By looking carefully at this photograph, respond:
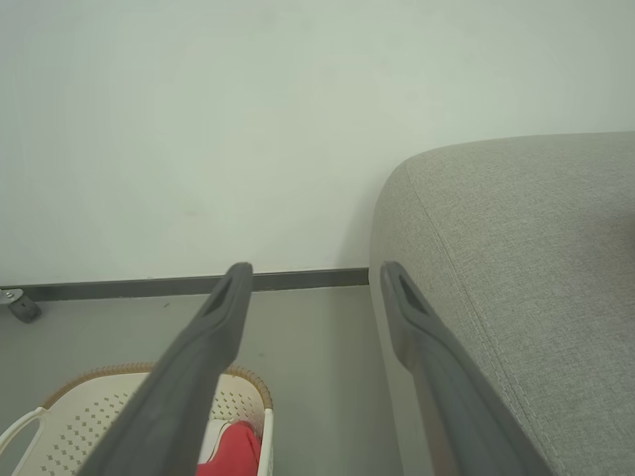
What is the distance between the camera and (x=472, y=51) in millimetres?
433

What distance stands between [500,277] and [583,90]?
1.329ft

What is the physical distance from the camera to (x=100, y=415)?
43.5 centimetres

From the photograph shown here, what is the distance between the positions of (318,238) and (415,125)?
266mm

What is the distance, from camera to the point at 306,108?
0.496 metres

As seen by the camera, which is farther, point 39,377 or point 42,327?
point 42,327

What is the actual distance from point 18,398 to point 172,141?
21.70 inches

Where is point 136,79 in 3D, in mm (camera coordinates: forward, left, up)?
(487, 263, 231)

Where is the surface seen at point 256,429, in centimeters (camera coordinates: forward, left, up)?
(40.2, 7.9, -25.0)

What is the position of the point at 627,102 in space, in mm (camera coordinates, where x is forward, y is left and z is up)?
(443, -450, 200)

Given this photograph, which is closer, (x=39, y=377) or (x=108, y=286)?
(x=39, y=377)

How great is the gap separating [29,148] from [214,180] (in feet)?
1.038

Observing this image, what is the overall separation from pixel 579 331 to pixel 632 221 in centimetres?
12.1

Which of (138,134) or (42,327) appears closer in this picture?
(138,134)

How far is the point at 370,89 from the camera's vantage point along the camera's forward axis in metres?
0.474

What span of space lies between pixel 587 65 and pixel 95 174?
30.82 inches

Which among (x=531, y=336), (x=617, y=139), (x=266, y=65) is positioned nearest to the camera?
(x=531, y=336)

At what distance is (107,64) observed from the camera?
0.478 metres

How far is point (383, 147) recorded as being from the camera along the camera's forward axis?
0.522m

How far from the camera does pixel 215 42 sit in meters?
0.455

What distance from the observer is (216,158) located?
55.1 cm

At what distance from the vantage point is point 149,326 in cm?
67.8

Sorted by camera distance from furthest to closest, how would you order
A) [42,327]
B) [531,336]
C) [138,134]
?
1. [42,327]
2. [138,134]
3. [531,336]
